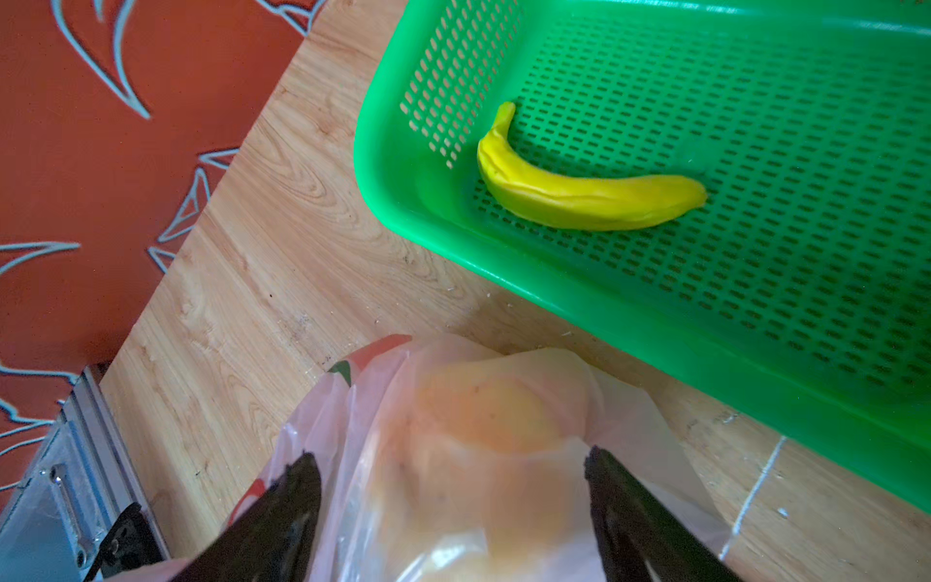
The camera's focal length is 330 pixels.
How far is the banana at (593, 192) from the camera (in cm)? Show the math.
Physical size ≈ 13.4 cm
Edge pixels: (479, 144), (663, 222)
Size in the image = √((663 − 479)² + (222 − 144)²) = 200 px
Distance = focal length × physical size ÷ size in the image = 330 × 13.4 ÷ 200 = 22.1 cm
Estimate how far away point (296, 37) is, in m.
0.43
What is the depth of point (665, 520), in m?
0.07
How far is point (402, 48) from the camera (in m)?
0.21
